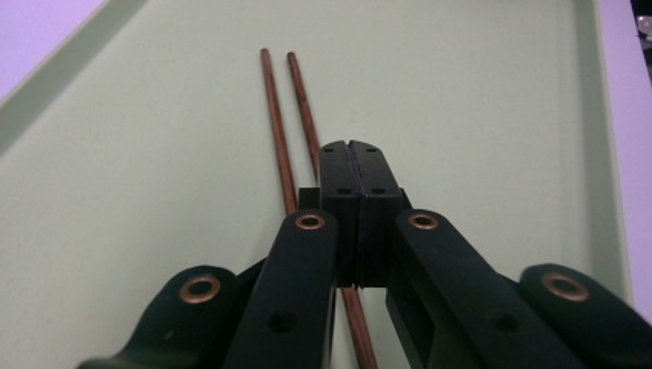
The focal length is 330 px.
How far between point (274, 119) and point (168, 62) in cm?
7.4

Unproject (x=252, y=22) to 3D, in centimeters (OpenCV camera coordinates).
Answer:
(-4.5, -10.0, 20.5)

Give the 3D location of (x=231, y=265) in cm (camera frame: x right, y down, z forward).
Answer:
(-3.8, 3.2, 13.4)

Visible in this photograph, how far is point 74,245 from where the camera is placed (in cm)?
13.4

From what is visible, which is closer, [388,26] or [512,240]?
[512,240]

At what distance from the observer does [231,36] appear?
0.20m

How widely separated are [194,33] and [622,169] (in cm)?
24.2

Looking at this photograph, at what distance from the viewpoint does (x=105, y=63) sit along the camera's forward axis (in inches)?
7.13

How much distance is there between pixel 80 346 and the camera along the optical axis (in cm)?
11.7

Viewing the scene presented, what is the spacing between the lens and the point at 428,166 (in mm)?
161

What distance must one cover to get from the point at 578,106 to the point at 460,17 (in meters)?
0.09

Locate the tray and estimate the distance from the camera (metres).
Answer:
(475, 85), 0.189 metres

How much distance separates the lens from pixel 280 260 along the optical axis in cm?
6.5

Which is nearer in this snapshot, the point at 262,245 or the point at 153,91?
the point at 262,245

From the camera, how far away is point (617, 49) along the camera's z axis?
20.8cm

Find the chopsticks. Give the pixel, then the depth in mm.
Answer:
(276,114), 169 mm

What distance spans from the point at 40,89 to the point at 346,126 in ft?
0.49

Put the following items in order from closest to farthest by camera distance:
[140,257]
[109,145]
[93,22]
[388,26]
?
1. [140,257]
2. [109,145]
3. [93,22]
4. [388,26]

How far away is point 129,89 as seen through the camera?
0.571 feet
